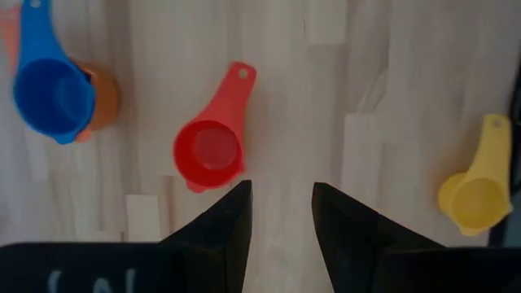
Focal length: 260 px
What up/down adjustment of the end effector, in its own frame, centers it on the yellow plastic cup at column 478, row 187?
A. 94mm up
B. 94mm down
B. 94mm down
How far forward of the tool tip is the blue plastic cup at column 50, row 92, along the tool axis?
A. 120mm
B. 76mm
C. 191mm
C. 191mm
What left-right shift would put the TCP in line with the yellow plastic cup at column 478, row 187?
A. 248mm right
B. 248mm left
A. 248mm right
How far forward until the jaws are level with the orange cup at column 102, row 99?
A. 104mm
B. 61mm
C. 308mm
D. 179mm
D. 179mm
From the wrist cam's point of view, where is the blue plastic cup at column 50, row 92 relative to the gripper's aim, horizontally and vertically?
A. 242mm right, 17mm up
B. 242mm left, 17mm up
B. 242mm left, 17mm up
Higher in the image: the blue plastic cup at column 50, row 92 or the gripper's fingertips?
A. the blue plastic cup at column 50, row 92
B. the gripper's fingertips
A. the blue plastic cup at column 50, row 92
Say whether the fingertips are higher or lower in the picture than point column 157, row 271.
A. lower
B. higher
B. higher
